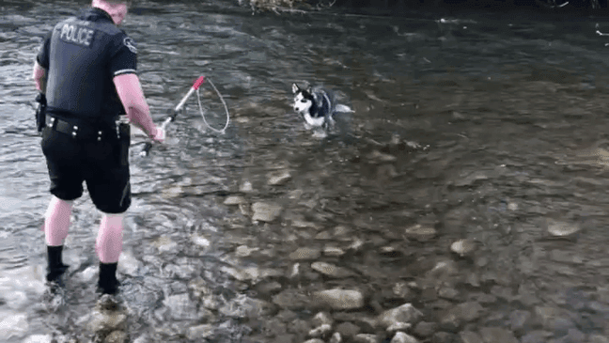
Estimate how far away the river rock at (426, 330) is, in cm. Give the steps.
Opposite edges: (412, 329), (436, 329)
True size ≈ 20.5 cm
Apparent size = 436 - 412 = 24 px
Focal length ≈ 670 px
Depth = focal length × true size / apparent size = 670 × 20.5 / 24 = 572.3 cm
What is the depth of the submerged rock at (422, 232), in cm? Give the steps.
Opposite edges: (405, 228), (434, 236)
True size ≈ 32.9 cm
Apparent size = √((434 - 405)² + (236 - 228)²) = 30 px
Depth = focal length × true size / apparent size = 670 × 32.9 / 30 = 734.8 cm
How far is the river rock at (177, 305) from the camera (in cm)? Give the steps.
Opposite edges: (162, 303), (195, 303)
True size ≈ 28.7 cm
Apparent size = 195 - 162 = 33 px
Depth = focal length × true size / apparent size = 670 × 28.7 / 33 = 582.7 cm
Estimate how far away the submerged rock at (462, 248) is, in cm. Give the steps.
Opposite edges: (449, 247), (475, 247)
True size ≈ 26.6 cm
Apparent size = 475 - 449 = 26 px
Depth = focal length × true size / apparent size = 670 × 26.6 / 26 = 685.5 cm
